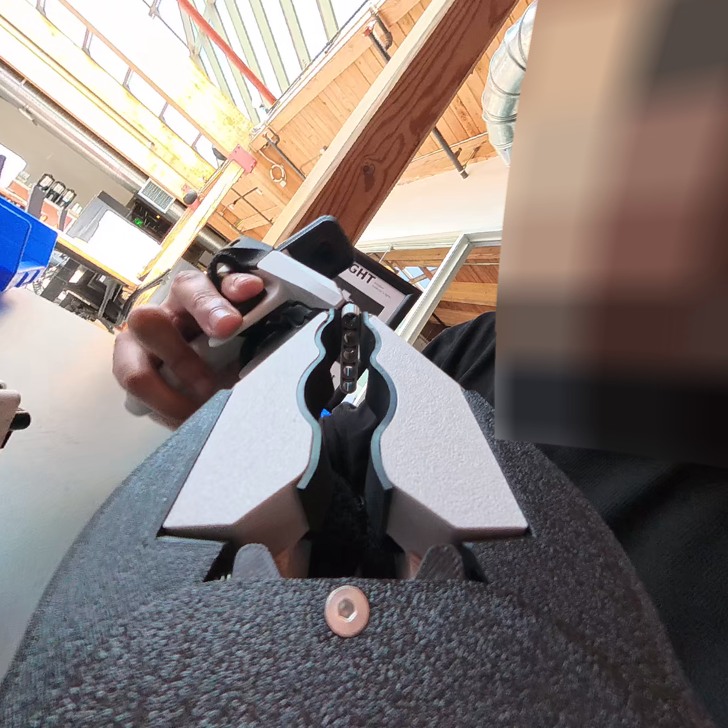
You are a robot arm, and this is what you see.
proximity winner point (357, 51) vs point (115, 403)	point (115, 403)
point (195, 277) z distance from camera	0.19 metres
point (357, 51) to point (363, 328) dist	3.62 metres
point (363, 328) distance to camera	0.13 metres
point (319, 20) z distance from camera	4.17 metres
